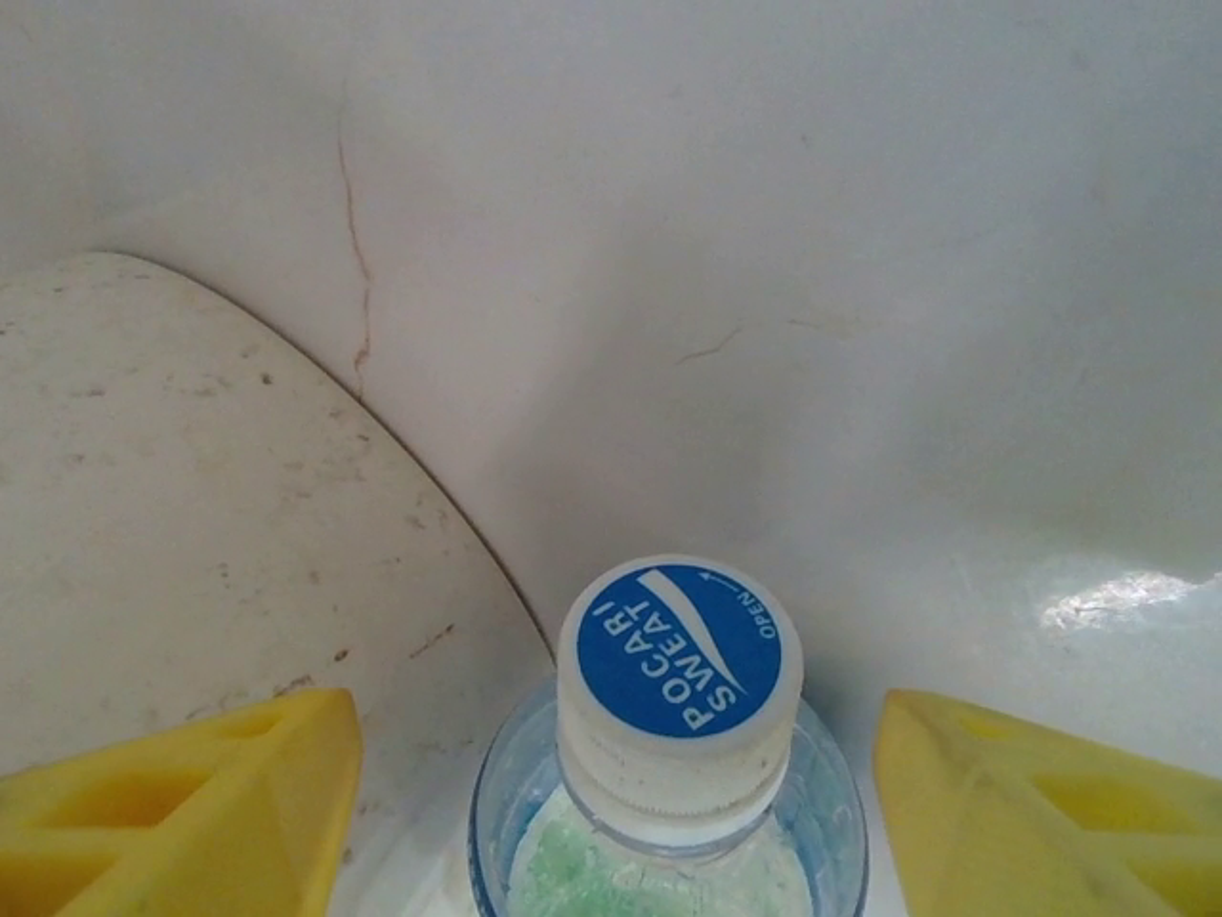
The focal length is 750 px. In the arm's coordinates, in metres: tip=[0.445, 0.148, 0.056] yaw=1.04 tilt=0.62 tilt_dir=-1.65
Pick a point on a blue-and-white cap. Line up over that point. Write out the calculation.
Blue-and-white cap: pixel (676, 654)
Going straight down, the gripper lands at: (618, 727)
Gap right in the image ≈ 0.003 m
Gap up in the image ≈ 0.010 m
Image right, in the arm's axes = (cos(yaw), sin(yaw)) = (cos(1.04), sin(1.04)) = (0.506, 0.862)
Image up, in the arm's axes = (-sin(yaw), cos(yaw)) = (-0.862, 0.506)
Move = gap right × image right + gap up × image up = 0.003 × (0.506, 0.862) + 0.010 × (-0.862, 0.506) = (-0.007, 0.008) m
Goal = tip + move = (0.445, 0.148) + (-0.007, 0.008) = (0.438, 0.156) m
Distance to move = √((-0.007)² + 0.008²) = 0.011 m
Lined up already (within 0.02 m)? 0.011 < 0.02, so yes
